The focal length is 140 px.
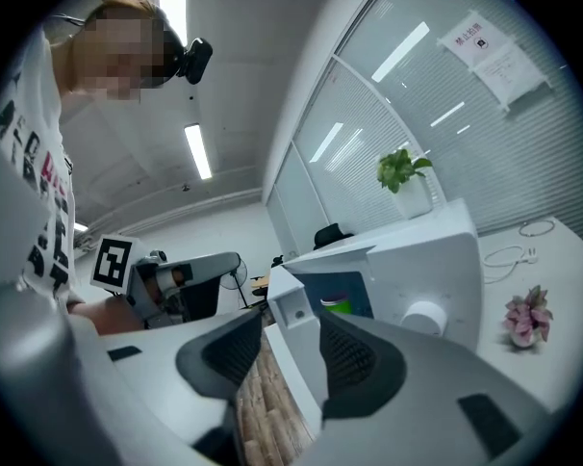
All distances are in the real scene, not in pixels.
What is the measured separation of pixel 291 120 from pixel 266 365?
2.914 m

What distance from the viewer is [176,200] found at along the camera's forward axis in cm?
316.9

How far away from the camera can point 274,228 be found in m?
3.629

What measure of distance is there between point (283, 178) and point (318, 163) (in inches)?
38.81

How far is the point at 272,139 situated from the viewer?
7.211 feet

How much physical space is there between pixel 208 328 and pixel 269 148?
9.318ft

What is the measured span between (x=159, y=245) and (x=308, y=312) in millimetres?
4620

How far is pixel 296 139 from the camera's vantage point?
65.32 inches

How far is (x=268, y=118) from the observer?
208.4cm

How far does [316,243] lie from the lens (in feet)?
5.078

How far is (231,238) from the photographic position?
3.506 meters

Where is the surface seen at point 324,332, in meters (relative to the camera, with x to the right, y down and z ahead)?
(0.023, 0.067, 0.085)

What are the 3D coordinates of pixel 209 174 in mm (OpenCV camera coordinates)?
(-1534, -1103, 2410)

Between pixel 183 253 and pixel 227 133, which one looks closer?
pixel 227 133

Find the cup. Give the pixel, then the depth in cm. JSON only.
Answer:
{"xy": [338, 304], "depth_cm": 29.3}

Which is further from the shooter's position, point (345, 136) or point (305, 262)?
point (345, 136)

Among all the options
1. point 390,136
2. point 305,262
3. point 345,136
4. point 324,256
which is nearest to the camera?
point 324,256

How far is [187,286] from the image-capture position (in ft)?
0.458
